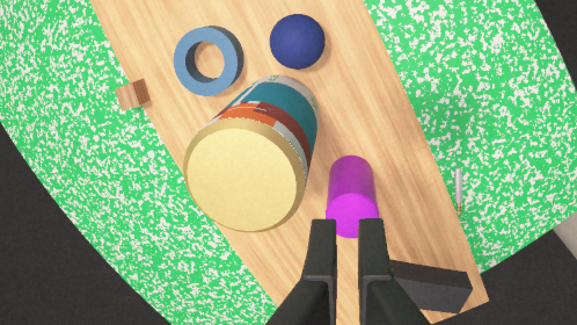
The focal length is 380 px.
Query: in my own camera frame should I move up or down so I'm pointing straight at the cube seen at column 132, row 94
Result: up
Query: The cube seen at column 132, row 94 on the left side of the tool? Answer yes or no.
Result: yes
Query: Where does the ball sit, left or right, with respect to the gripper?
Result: left
